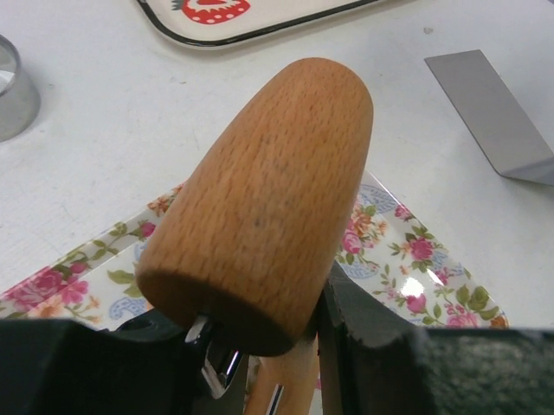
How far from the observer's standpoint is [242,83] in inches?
12.13

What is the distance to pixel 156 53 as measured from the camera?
30.9cm

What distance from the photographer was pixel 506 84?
1.170ft

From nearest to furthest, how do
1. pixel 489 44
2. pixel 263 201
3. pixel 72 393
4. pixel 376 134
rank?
1. pixel 72 393
2. pixel 263 201
3. pixel 376 134
4. pixel 489 44

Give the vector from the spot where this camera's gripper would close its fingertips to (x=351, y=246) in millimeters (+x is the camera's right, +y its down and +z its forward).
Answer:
(48, 9, 107)

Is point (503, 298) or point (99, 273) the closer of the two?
point (99, 273)

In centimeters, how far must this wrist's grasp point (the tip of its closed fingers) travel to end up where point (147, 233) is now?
12.6

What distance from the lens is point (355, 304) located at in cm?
8.7

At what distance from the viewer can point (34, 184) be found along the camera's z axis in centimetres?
24.8

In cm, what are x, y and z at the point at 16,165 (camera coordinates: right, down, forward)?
(-17.0, -2.7, 25.2)

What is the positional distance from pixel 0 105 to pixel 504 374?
11.43 inches

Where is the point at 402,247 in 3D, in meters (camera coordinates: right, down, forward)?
(0.090, 0.029, 0.263)

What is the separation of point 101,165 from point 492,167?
307 mm

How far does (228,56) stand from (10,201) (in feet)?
0.63

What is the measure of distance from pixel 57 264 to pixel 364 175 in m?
0.21

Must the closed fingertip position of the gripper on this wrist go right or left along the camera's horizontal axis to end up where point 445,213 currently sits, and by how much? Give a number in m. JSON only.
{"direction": "right", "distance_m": 0.127}

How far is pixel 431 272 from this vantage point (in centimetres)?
25.8

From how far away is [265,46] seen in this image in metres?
0.33

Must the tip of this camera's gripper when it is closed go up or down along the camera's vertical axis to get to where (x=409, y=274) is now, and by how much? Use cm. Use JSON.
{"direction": "down", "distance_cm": 2.8}

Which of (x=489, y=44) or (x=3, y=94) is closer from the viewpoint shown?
(x=3, y=94)

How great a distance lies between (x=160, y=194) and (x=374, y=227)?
15.1 centimetres

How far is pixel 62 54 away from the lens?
29.6cm

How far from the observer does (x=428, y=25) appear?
0.38m

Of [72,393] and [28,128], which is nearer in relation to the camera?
[72,393]

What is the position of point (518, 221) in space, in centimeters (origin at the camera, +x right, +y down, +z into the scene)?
(19.5, 1.1, 28.9)

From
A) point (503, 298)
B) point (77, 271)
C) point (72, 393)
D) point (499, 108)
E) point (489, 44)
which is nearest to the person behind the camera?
point (72, 393)

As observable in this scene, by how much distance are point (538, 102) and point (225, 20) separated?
1.017ft
